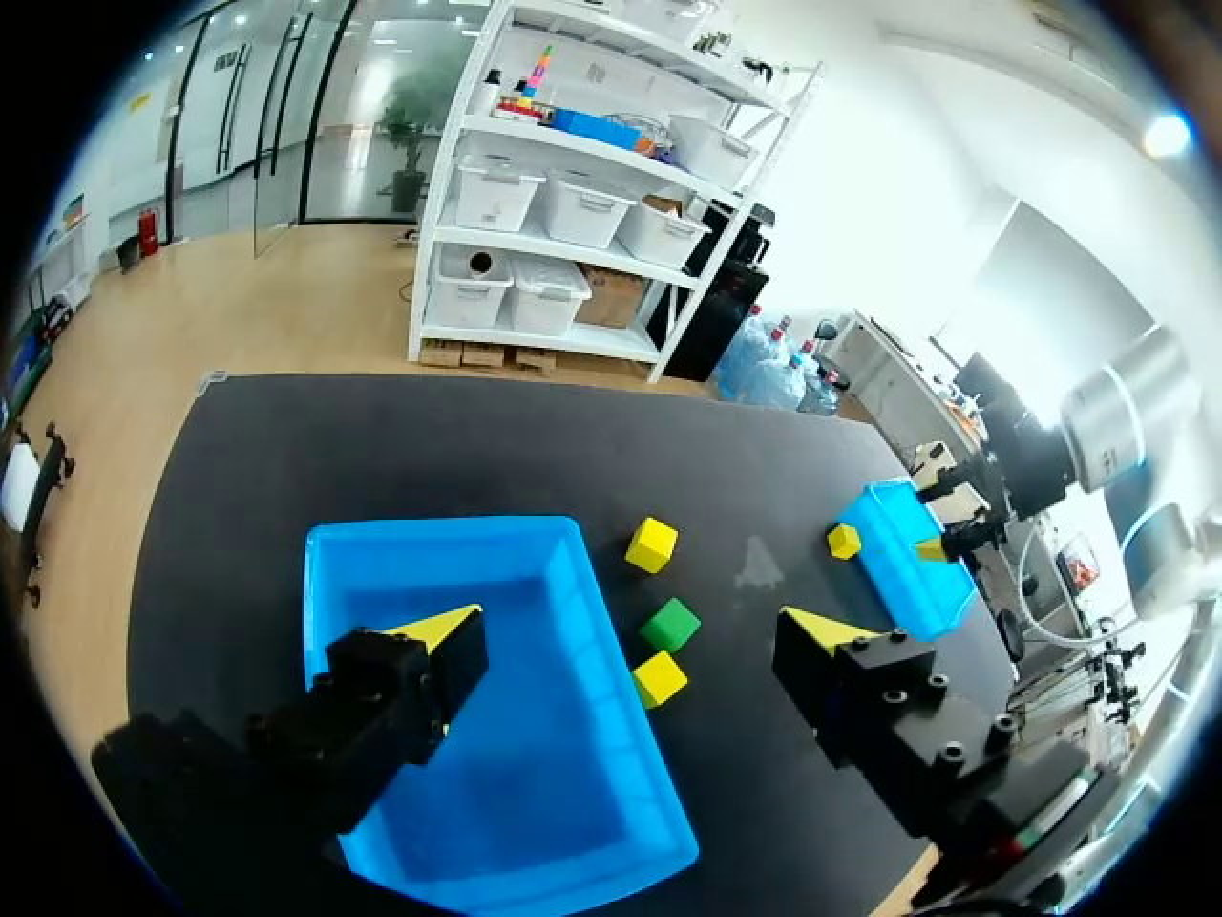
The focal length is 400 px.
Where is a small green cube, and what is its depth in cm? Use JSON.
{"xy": [673, 625], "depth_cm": 27.8}
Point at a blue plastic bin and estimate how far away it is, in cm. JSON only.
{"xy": [516, 801], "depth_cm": 17.7}
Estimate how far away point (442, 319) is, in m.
1.327
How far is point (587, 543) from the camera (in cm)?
33.1
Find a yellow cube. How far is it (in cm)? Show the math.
Location: (652, 549)
Edges: (641, 568), (663, 524)
Span in pixels = √((663 − 641)² + (568 − 524)²) = 49 px
Real span ≈ 4.2 cm
Distance from the camera = focal length × real span / span in pixels = 400 × 4.2 / 49 = 34.3 cm
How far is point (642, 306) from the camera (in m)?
1.848
